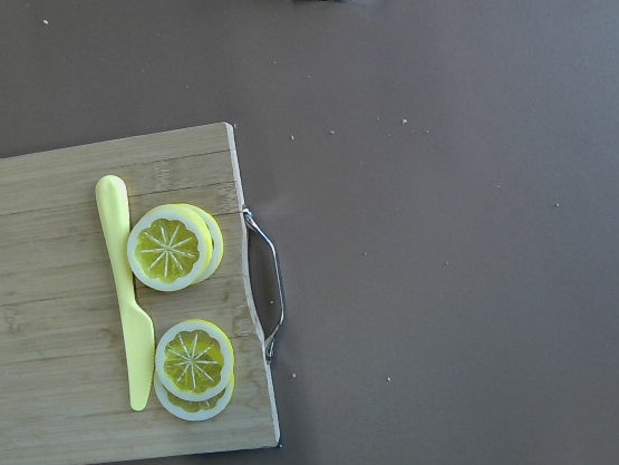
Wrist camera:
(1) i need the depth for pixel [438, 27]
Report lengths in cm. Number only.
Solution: 36.2
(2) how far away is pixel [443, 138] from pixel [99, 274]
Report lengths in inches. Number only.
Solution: 10.6
